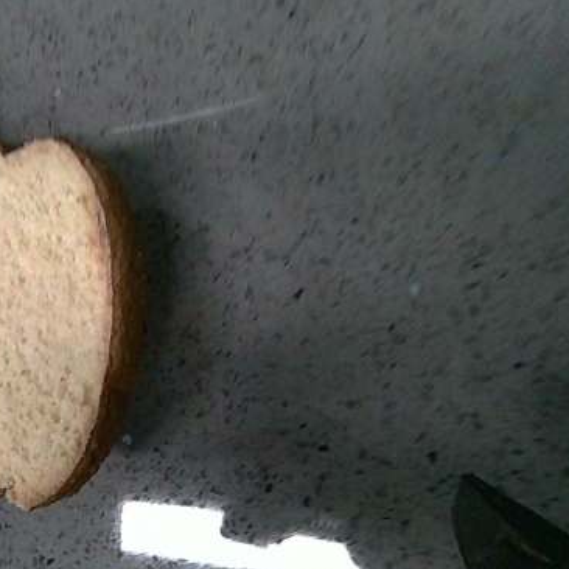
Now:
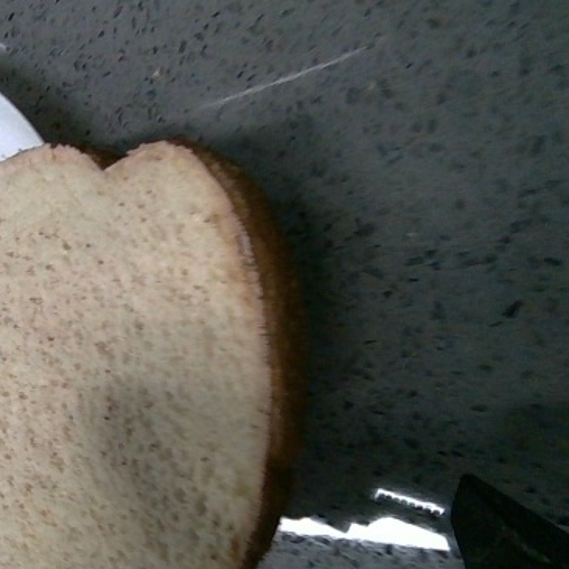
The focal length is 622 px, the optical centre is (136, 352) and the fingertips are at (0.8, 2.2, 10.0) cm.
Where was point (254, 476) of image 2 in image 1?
[96, 390]
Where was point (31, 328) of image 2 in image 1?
out of view
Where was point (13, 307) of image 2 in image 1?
out of view
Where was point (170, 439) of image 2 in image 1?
[37, 365]
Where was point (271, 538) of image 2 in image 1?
[108, 446]
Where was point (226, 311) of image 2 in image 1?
[86, 268]
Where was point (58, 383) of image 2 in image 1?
out of view
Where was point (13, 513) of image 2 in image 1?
out of view
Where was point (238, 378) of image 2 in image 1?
[91, 317]
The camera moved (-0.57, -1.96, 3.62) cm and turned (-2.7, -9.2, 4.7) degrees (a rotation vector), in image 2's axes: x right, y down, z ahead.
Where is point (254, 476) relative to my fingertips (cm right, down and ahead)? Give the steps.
Same point in image 1: (96, 390)
Lens distortion: small
Without the rotation = (96, 390) rotated by (2.7, 9.2, -4.7) degrees = (198, 360)
Parallax in y = 360 - 476 = -116 px
Pixels from centre = 360 - 352 = 8 px
Depth = (focal length * move down - pixels from centre * move ahead) / parallax = (622 * (-1.96) - 8 * 3.62) / (-116) = (-1219.12 - 28.96) / (-116) = -1248.08 / (-116) = 10.8 cm
Right of the camera = (x - centre x) * depth / focal length = (254 - 136) * 10.8 / 622 = 2.0 cm
Down from the camera = (y - centre y) * depth / focal length = (476 - 352) * 10.8 / 622 = 2.2 cm
Offset = (right, down, depth) - fingertips = (2.0, 2.2, 10.8) - (0.8, 2.2, 10.0) = (1.2, 0.0, 0.8) cm
Between the fingers? maybe
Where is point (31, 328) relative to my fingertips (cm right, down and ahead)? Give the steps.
Same point in image 1: out of view, so can't triangulate
Depth ~ 14.3 cm
Right of the camera = (x - centre x) * depth / focal length = (31 - 136) * 14.3 / 622 = -2.4 cm
Down from the camera = (y - centre y) * depth / focal length = (328 - 352) * 14.3 / 622 = -0.6 cm
Offset = (right, down, depth) - fingertips = (-2.4, -0.6, 14.3) - (0.8, 2.2, 10.0) = (-3.2, -2.8, 4.3) cm
Between the fingers? no
